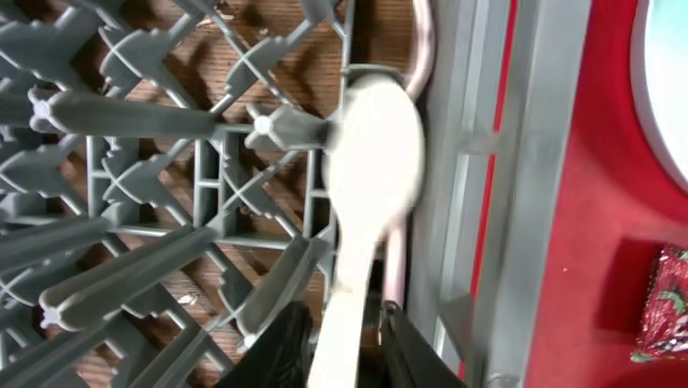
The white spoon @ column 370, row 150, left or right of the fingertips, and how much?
Right by 10 millimeters
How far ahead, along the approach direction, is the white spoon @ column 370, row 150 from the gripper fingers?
Approximately 58 millimeters
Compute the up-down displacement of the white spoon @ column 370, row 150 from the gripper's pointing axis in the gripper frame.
Up by 28 millimeters
